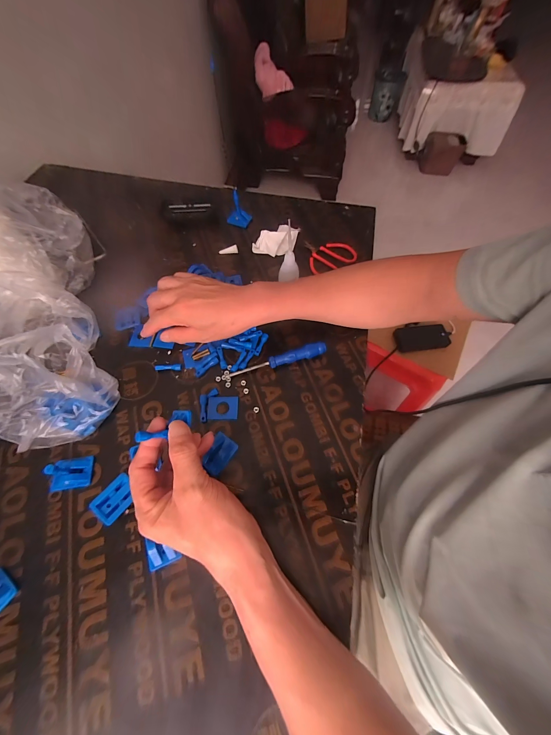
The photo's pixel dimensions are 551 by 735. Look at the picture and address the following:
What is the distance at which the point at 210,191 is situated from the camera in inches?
23.71

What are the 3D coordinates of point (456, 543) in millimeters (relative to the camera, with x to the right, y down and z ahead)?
(193, 186, 291)

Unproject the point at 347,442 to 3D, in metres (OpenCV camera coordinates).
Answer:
(0.095, 0.097, 0.359)

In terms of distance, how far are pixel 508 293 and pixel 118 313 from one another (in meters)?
0.527

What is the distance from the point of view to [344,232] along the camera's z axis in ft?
1.750

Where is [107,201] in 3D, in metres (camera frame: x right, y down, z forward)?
(-0.360, -0.358, 0.572)

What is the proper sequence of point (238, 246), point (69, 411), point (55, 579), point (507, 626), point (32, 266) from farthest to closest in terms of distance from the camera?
point (238, 246) → point (32, 266) → point (69, 411) → point (55, 579) → point (507, 626)

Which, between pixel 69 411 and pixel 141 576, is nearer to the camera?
pixel 141 576

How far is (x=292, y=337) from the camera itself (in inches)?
17.08

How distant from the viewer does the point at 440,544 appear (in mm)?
309

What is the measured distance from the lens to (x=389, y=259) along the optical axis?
378mm

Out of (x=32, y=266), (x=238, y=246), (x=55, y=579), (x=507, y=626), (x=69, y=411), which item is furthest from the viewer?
(x=238, y=246)

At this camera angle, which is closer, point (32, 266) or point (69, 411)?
point (69, 411)

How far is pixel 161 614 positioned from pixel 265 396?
0.252 metres

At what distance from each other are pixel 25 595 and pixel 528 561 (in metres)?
0.478

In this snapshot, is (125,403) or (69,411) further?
(125,403)

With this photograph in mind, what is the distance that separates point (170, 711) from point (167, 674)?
2.4 cm

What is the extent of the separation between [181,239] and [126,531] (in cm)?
48.4

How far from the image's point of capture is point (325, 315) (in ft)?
1.283

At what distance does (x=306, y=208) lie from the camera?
1.840 ft

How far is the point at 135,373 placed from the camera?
40.4cm

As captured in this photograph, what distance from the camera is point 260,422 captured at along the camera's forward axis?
0.367m

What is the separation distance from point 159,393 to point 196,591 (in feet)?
0.772
